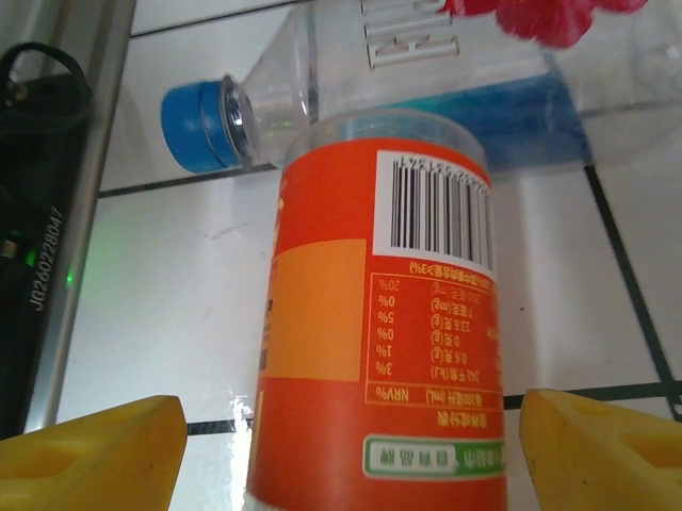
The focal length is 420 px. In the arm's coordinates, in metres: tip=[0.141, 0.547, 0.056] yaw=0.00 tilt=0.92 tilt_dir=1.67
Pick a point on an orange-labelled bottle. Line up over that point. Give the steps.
Orange-labelled bottle: pixel (373, 352)
Going straight down, the gripper lands at: (350, 415)
Gap right in the image: about 0.007 m
Gap up in the image: about 0.009 m
Image right, in the arm's axes = (cos(yaw), sin(yaw)) = (cos(0.00), sin(0.00)) = (1.000, 0.000)
Image up, in the arm's axes = (-sin(yaw), cos(yaw)) = (0.000, 1.000)
Move = gap right * image right + gap up * image up = 0.007 * (1.000, 0.000) + 0.009 * (0.000, 1.000) = (0.007, 0.009) m
New position = tip + move = (0.141, 0.547) + (0.007, 0.009) = (0.148, 0.556) m
Distance to move = sqrt(0.007^2 + 0.009^2) = 0.011 m
Already lined up (within 0.02 m)? 0.011 < 0.02, so yes
